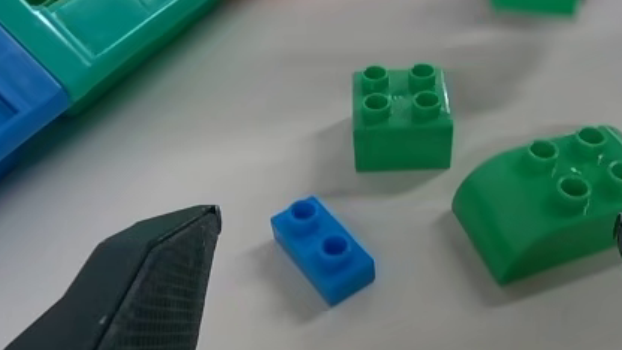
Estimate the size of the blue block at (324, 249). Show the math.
True size ≈ 3.1 cm
Edges: (289, 207), (358, 290)
Apparent size = √((358 − 289)² + (290 − 207)²) = 108 px
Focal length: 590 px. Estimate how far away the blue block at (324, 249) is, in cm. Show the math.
Depth = focal length × true size / apparent size = 590 × 3.1 / 108 = 16.9 cm
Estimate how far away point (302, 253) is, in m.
0.162
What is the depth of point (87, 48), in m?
0.196
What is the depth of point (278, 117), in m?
0.216
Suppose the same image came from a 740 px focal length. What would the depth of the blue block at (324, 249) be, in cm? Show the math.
Depth = focal length × true size / apparent size = 740 × 3.1 / 108 = 21.2 cm
